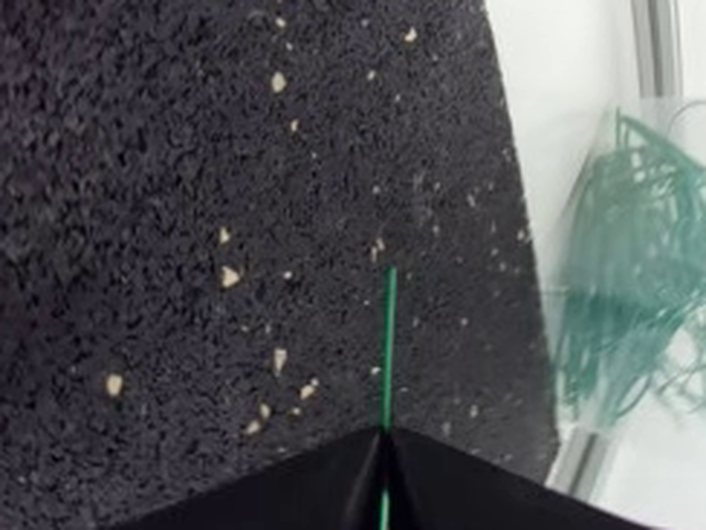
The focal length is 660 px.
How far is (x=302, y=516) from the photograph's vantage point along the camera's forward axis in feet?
0.203

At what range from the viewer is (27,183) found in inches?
4.30

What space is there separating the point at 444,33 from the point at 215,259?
0.128 m

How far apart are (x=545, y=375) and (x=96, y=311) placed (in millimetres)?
329

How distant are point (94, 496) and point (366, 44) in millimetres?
144

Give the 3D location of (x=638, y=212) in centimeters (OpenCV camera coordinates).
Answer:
(18.0, -3.3, 39.0)

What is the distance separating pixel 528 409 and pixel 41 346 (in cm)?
31.7

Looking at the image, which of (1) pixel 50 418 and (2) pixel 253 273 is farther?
(2) pixel 253 273

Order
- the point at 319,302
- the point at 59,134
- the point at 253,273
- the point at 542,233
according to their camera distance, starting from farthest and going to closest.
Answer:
1. the point at 542,233
2. the point at 319,302
3. the point at 253,273
4. the point at 59,134

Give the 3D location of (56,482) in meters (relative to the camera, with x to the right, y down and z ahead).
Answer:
(-0.062, 0.044, 0.121)

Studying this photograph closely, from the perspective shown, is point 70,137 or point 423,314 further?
point 423,314

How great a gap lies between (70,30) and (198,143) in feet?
0.133

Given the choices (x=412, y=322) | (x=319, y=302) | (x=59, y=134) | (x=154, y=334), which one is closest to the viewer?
(x=59, y=134)

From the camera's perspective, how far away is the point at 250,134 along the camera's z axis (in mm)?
156

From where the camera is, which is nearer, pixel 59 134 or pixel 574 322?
pixel 59 134

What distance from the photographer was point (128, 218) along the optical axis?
130 millimetres

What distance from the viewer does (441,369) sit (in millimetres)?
265

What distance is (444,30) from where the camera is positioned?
0.226m

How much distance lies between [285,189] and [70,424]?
0.264 ft

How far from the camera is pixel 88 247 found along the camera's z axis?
12.2cm

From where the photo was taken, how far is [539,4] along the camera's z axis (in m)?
0.331

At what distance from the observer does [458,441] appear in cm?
29.4

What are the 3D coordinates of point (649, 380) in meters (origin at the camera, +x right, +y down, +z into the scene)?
(0.198, 0.078, 0.405)
